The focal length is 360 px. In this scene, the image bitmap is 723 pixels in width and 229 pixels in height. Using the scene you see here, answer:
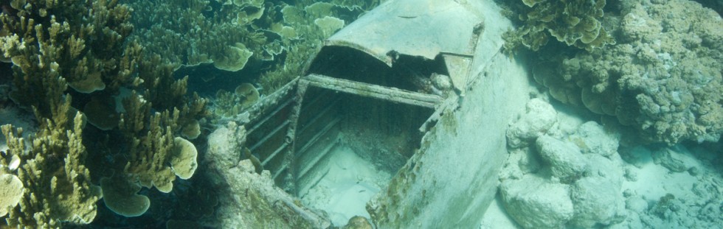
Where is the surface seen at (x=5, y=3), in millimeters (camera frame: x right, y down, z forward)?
(-2470, -773, 2510)

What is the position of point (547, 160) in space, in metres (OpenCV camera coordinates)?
(2.54, 0.64, 4.96)

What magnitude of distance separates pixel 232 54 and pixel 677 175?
7.51 m

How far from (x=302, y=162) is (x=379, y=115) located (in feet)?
4.23

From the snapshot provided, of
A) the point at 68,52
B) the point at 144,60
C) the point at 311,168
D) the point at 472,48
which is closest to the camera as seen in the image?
the point at 68,52

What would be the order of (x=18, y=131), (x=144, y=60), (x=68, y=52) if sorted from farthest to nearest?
(x=144, y=60) > (x=68, y=52) > (x=18, y=131)

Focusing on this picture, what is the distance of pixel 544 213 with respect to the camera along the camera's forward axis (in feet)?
15.6

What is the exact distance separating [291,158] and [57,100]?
2.38 metres

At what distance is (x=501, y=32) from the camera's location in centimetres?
501

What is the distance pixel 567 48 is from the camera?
542cm

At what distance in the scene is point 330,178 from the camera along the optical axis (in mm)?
5164

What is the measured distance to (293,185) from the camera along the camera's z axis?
4.40 metres

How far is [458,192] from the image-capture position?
3.74 meters

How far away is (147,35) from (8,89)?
3303 millimetres

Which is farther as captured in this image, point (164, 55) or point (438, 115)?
point (164, 55)

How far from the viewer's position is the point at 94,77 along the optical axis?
2562 millimetres

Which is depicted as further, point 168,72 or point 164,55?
point 164,55

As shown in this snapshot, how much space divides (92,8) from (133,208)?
173 centimetres

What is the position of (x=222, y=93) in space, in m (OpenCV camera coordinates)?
(-1.94, -0.29, 5.04)

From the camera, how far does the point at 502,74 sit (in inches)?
184

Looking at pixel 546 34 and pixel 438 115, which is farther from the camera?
pixel 546 34

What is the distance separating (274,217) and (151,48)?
389 centimetres

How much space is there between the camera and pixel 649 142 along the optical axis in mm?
5504
